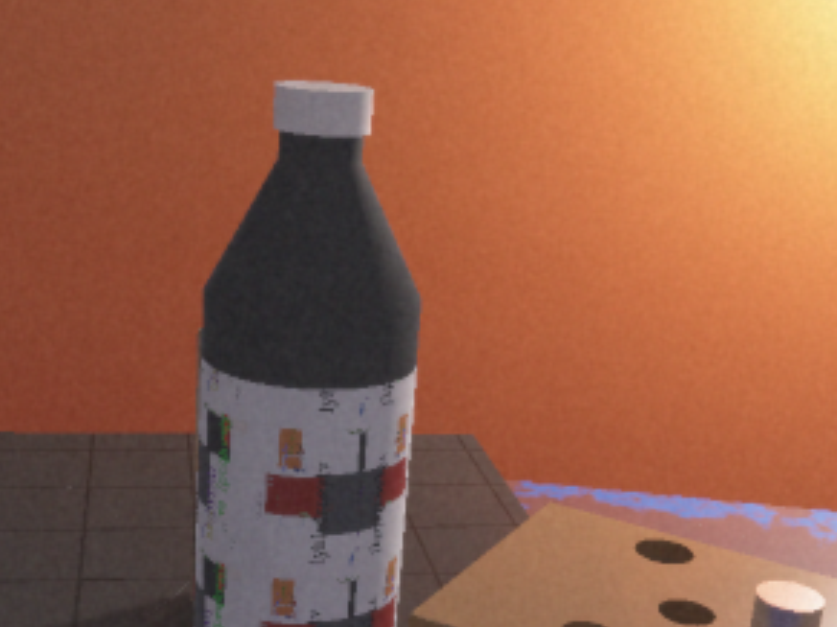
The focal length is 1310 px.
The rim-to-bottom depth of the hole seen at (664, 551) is 8 mm.
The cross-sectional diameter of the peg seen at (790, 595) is 23 mm.
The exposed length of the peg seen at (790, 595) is 29 mm.
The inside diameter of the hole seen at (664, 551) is 25 mm.
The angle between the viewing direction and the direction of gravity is 76 degrees.
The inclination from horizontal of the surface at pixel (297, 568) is 90 degrees.
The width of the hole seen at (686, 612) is 22 mm.
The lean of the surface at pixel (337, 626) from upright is 0 degrees.
